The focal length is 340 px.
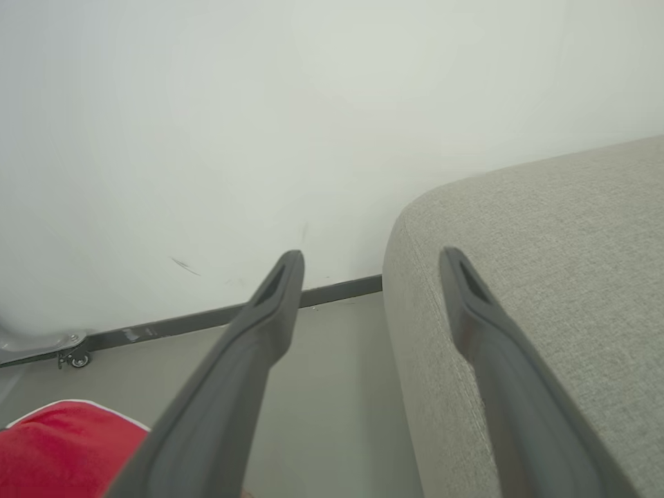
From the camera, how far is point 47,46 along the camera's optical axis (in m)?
0.512

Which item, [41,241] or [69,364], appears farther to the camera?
[69,364]

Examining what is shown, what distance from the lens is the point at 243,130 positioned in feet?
1.923

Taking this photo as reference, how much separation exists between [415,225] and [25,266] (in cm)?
80.2

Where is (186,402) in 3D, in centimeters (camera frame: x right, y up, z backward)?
(-2.6, -2.8, -6.4)

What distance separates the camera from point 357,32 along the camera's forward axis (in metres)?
0.505

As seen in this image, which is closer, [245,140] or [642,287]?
[642,287]

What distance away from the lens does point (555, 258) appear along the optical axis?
0.231m

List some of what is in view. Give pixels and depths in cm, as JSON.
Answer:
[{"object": "seat", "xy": [635, 276], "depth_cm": 19.6}, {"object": "red garment", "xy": [48, 442], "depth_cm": 24.1}]

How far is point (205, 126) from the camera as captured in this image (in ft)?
1.907

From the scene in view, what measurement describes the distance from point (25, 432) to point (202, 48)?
0.510 m

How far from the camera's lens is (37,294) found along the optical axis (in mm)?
758

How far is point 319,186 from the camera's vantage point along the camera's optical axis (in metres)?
0.645

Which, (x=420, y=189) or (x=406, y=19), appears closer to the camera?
(x=406, y=19)

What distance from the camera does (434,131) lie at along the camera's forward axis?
1.941 ft

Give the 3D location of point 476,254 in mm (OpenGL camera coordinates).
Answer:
(116, -4, -270)

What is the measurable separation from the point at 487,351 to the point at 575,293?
17.4 centimetres

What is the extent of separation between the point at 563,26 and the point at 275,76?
0.452m
